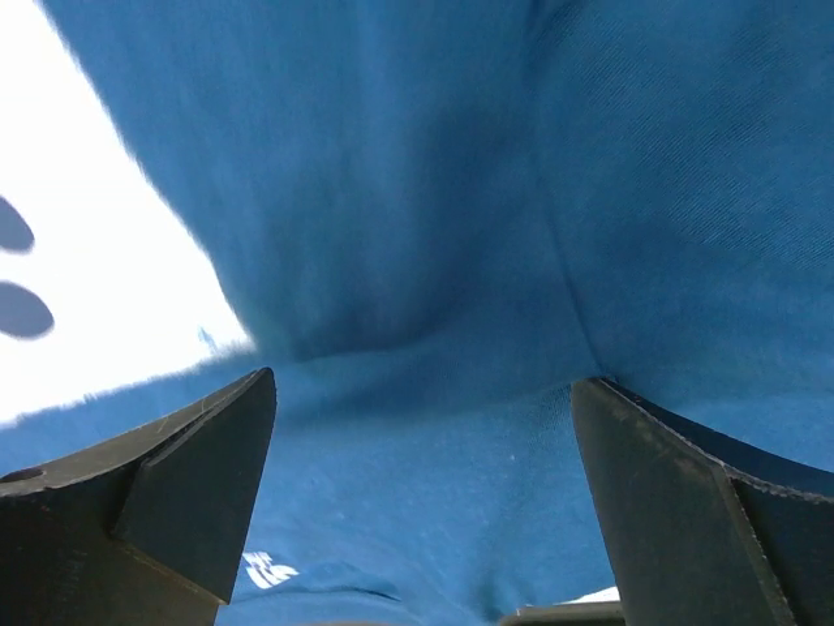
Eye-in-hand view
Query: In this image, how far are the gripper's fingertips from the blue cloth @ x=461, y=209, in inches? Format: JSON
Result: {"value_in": 2.1}
